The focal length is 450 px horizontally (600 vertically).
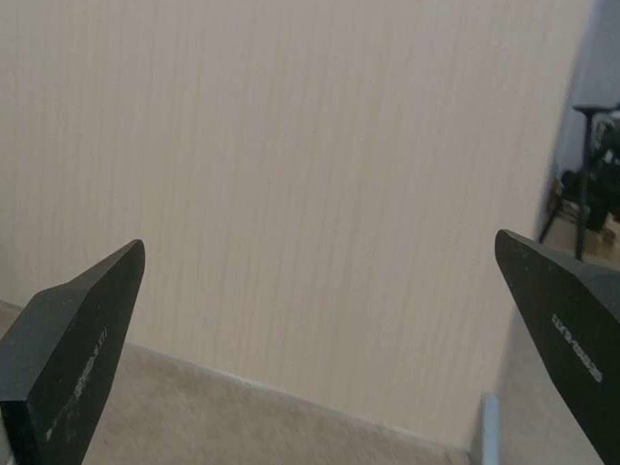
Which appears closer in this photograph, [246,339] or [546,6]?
[546,6]

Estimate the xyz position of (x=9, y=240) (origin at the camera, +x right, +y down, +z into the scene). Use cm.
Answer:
(-63.5, 1.3, 90.3)

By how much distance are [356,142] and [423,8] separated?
0.170 meters

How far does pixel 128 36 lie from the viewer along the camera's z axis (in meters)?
0.708

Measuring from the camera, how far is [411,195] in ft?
2.375

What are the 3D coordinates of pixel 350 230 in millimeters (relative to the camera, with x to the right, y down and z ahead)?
(67, -2, 770)

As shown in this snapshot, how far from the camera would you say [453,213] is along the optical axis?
72.3 cm

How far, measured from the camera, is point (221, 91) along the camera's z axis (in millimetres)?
711

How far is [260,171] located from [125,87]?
25.1 centimetres

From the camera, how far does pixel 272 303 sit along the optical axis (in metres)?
0.852

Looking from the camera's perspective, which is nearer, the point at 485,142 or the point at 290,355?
the point at 485,142

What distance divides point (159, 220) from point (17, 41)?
0.332 metres

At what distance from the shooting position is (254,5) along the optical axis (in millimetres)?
665

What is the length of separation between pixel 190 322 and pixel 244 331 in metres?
0.113

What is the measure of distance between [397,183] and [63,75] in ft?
1.909

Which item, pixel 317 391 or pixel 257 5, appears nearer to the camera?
pixel 257 5

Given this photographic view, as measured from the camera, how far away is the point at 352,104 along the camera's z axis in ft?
2.253

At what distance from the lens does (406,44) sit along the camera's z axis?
2.135ft

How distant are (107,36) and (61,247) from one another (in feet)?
1.175

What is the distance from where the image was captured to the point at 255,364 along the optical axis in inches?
35.19

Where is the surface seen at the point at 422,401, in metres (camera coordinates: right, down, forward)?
(0.222, 0.253, 0.896)
